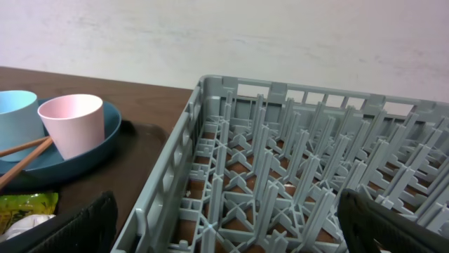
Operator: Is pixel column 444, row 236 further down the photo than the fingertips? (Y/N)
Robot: Y
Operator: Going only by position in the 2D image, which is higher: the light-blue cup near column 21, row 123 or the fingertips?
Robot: the light-blue cup near column 21, row 123
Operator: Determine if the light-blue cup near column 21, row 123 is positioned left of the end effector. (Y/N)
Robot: Y
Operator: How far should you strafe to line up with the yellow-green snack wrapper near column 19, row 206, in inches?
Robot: left by 9.0 in
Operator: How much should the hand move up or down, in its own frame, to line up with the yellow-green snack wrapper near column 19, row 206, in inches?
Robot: down by 4.5 in
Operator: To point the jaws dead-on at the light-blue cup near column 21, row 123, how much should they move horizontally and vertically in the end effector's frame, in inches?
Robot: left by 10.3 in and down by 1.9 in
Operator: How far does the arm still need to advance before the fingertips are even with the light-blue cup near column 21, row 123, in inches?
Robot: approximately 7.6 in
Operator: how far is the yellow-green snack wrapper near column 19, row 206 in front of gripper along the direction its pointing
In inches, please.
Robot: approximately 4.7 in
